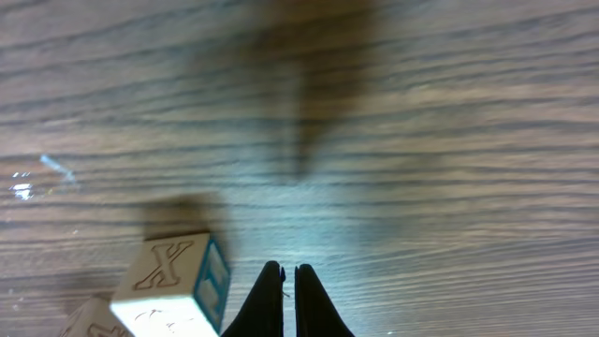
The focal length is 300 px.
<question>What distance separates pixel (x=102, y=259) from the camera? (Unit: centimeters) No need to be exact. Don't use digits.</question>
<answer>Fourteen centimetres</answer>
<question>How far does pixel (x=518, y=172) lie from the point of view of this shot? (Unit: centimeters) No need to be exact. Don't use digits.</question>
<answer>Eleven centimetres</answer>
<question>how far away is pixel (x=283, y=259) from pixel (x=372, y=131)
(Unit: centimeters) No need to be exact. Don't use digits.</question>
<answer>Seven centimetres</answer>
<question>How much distance separates the camera from pixel (x=199, y=230)? (Unit: centimeters) No need to be exact. Don't use digits.</question>
<answer>Thirteen centimetres</answer>
<question>Please compute the straight-line distance between pixel (x=102, y=259) and pixel (x=199, y=230). (Unit: centimeters) No need to be exact. Don't use digits.</question>
<answer>Five centimetres</answer>
<question>In terms of distance to the camera, which is greater: pixel (x=283, y=259) or pixel (x=372, y=131)?</question>
<answer>Pixel (x=283, y=259)</answer>
